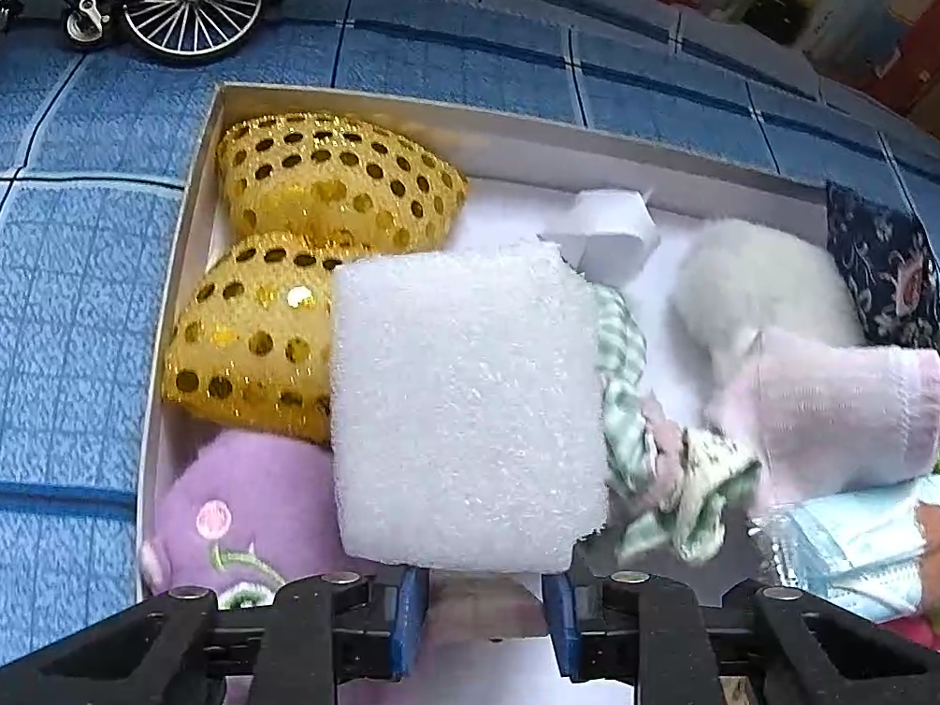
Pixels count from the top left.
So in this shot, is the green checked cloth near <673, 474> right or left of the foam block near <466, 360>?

right

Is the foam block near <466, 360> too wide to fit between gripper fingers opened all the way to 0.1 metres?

no

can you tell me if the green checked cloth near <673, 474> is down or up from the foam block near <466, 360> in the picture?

down

